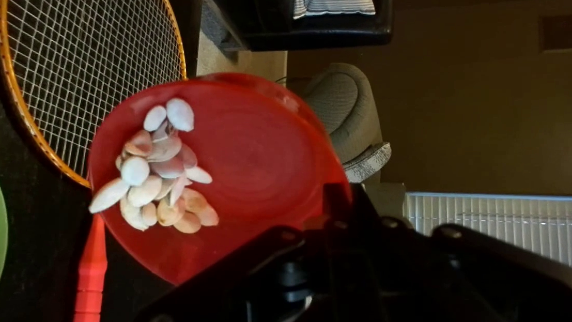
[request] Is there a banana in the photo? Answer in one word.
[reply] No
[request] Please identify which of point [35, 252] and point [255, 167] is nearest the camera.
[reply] point [255, 167]
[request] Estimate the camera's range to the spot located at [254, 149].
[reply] around 18.7 cm
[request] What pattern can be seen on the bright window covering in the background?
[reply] It has a pattern of narrow parallel lines, like the slats of a blind.
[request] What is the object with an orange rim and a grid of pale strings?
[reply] A racket
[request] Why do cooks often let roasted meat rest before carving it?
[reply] Resting helps the meat hold on to more of its juices when it is cut.
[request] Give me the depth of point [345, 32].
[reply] around 159.0 cm
